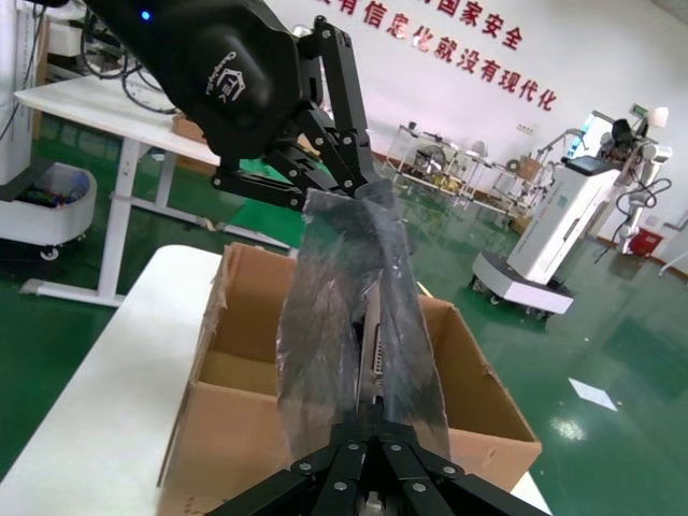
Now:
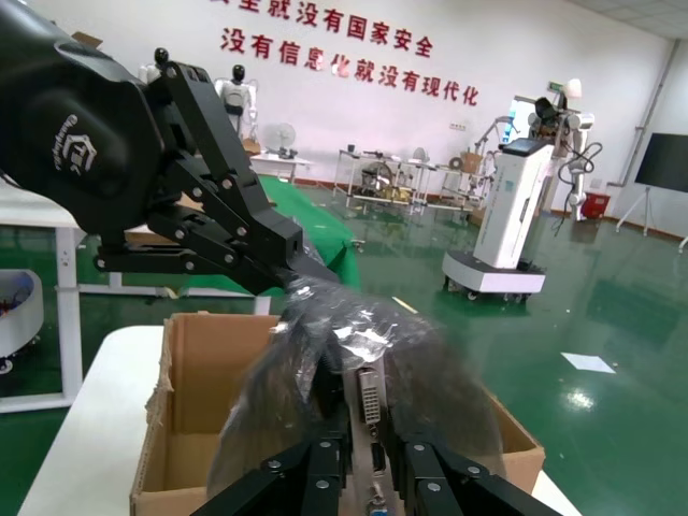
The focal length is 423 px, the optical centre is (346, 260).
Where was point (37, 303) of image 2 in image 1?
[89, 204]
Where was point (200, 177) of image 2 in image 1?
[324, 129]
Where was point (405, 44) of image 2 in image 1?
[494, 31]
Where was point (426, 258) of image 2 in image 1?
[458, 252]
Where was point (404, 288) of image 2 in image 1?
[429, 276]
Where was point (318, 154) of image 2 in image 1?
[378, 124]
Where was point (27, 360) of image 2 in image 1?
[70, 253]
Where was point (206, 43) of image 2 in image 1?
out of view
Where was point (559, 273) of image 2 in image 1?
[588, 301]
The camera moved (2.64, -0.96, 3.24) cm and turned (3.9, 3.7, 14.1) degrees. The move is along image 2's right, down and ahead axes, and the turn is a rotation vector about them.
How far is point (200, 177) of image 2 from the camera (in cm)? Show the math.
Match in image 1: (324, 129)
Lens distortion: small
Without the rotation = (324, 129) rotated by (-3.9, -3.7, -14.1) degrees = (270, 171)
Parallax in x = 270 - 200 = 70 px
Pixels from centre = 270 - 346 = -76 px
Depth = (focal length * move right - pixels from centre * move ahead) / parallax = (423 * 2.64 - (-76) * 3.24) / 70 = (1116.72 - (-246.24)) / 70 = 1362.96 / 70 = 19.5 cm
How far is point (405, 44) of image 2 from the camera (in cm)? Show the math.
Match in image 1: (494, 31)
Lens distortion: small
Without the rotation = (494, 31) rotated by (-3.9, -3.7, -14.1) degrees = (406, 46)
Parallax in y = 46 - 44 = 2 px, too small to triangulate
Estimated depth: about 583.6 cm
